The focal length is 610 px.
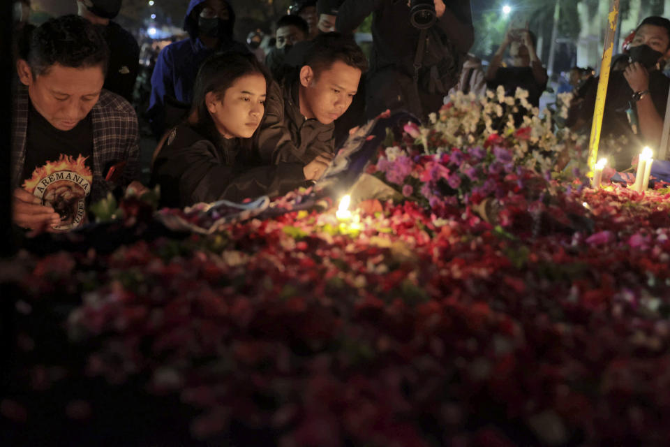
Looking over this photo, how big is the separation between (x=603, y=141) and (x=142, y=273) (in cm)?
476

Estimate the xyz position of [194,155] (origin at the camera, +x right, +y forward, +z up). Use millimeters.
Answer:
(-721, 3148, 349)

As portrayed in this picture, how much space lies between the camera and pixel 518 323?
58.0 inches

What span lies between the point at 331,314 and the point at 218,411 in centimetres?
37

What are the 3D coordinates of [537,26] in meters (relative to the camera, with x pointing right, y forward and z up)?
(13.01, 39.38, 12.60)

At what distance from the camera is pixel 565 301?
5.26ft

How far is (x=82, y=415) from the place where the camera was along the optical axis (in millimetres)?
1328

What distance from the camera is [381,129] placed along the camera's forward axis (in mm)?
2912

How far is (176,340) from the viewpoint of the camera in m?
1.34

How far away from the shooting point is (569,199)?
2.61 m

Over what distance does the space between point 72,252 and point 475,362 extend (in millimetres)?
1240

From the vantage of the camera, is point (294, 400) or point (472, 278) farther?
point (472, 278)

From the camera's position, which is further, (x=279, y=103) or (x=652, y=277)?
(x=279, y=103)

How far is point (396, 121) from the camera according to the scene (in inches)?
116

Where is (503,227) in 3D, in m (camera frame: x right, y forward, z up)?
(0.63, 2.28, -0.01)

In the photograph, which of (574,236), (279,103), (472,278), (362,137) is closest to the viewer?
(472,278)

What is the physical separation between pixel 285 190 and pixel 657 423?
6.98ft

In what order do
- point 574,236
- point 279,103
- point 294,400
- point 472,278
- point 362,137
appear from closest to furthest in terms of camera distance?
point 294,400, point 472,278, point 574,236, point 362,137, point 279,103

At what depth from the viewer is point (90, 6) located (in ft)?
13.9

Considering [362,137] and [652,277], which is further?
[362,137]

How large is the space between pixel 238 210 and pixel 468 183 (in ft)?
3.07

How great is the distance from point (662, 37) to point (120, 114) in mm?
4418

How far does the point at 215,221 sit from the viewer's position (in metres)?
2.09
